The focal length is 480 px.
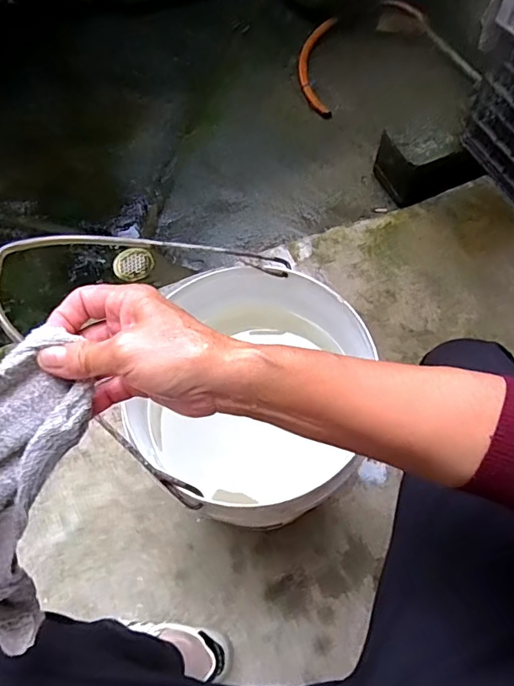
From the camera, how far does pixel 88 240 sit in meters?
0.57

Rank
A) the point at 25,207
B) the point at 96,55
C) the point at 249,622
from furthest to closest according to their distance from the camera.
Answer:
the point at 96,55
the point at 25,207
the point at 249,622

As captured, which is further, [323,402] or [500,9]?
[500,9]

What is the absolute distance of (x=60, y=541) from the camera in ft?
2.64

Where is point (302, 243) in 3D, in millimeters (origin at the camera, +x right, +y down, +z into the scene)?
(105, -227, 1098)

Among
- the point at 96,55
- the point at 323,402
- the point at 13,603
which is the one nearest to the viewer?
the point at 323,402

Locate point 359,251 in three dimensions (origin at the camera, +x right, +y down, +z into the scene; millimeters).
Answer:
(231, -206, 1079)

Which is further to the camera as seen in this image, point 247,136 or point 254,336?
point 247,136

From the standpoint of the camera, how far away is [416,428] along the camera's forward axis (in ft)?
0.90

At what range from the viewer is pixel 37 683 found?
14.46 inches

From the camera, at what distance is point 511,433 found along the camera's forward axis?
271 mm

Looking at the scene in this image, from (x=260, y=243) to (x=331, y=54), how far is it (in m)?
0.86

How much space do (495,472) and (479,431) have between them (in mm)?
27

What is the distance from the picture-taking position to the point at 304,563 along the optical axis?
79.2 centimetres

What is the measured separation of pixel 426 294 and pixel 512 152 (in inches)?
15.92

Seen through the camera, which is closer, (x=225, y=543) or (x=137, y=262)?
(x=225, y=543)

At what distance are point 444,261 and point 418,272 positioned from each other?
6.4 centimetres

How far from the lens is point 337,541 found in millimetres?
812

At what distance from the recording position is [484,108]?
114.4cm

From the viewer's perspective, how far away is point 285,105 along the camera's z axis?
1.58 m

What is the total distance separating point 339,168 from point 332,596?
1.16m

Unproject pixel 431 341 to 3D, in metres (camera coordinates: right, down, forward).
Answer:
(0.358, -0.003, 0.981)

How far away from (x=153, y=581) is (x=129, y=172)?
47.76 inches
